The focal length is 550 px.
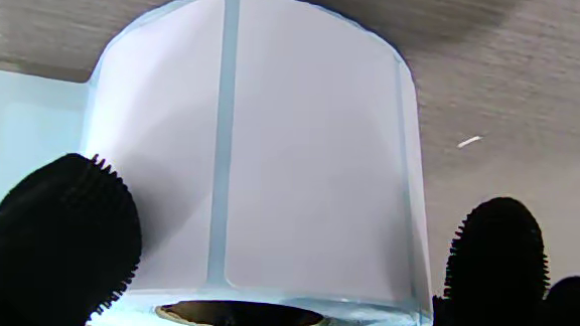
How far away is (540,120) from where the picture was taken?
0.151m

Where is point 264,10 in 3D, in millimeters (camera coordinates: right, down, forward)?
(-5, -28, 106)

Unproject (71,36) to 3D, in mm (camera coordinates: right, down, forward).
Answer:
(-49, -28, 131)

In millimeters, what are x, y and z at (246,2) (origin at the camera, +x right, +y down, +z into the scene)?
(-8, -29, 107)

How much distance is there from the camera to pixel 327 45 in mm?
108

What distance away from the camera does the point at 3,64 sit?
0.470 feet

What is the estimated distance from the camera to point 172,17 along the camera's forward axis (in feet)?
0.371

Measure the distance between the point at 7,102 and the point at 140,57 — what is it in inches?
2.04

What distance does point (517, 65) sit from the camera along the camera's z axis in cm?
13.1

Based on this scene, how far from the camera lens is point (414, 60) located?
13.1 centimetres

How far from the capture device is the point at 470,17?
0.117 metres

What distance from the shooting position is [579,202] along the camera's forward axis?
202 mm

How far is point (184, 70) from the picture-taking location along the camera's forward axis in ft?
0.342
